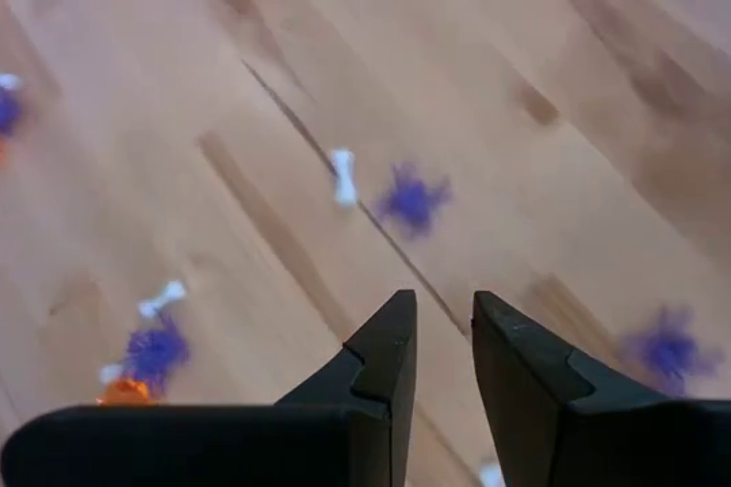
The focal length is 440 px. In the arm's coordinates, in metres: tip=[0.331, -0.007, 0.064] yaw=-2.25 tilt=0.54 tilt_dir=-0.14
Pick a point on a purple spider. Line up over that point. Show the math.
Purple spider: at (412, 200)
Spot straight below the gripper: (487, 304)
Error right in the image ≈ -0.030 m
Error up in the image ≈ 0.042 m
Image right, in the arm's axes = (cos(yaw), sin(yaw)) = (cos(-2.25), sin(-2.25)) = (-0.628, -0.778)
Image up, in the arm's axes = (-sin(yaw), cos(yaw)) = (0.778, -0.628)
Move = error right × image right + error up × image up = -0.030 × (-0.628, -0.778) + 0.042 × (0.778, -0.628) = (0.052, -0.003) m
Goal = tip + move = (0.331, -0.007) + (0.052, -0.003) = (0.383, -0.010) m
Length of the move = √(0.052² + (-0.003)²) = 0.052 m
Lined up before the move (within 0.02 m)? 0.052 ≥ 0.02, so no
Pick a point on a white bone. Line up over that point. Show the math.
White bone: at (172, 292)
Spot straight below the gripper: (487, 304)
Error right in the image ≈ -0.148 m
Error up in the image ≈ 0.003 m
Image right, in the arm's axes = (cos(yaw), sin(yaw)) = (cos(-2.25), sin(-2.25)) = (-0.628, -0.778)
Image up, in the arm's axes = (-sin(yaw), cos(yaw)) = (0.778, -0.628)
Move = error right × image right + error up × image up = -0.148 × (-0.628, -0.778) + 0.003 × (0.778, -0.628) = (0.095, 0.113) m
Goal = tip + move = (0.331, -0.007) + (0.095, 0.113) = (0.426, 0.106) m
Length of the move = √(0.095² + 0.113²) = 0.148 m
Lined up before the move (within 0.02 m)? 0.148 ≥ 0.02, so no
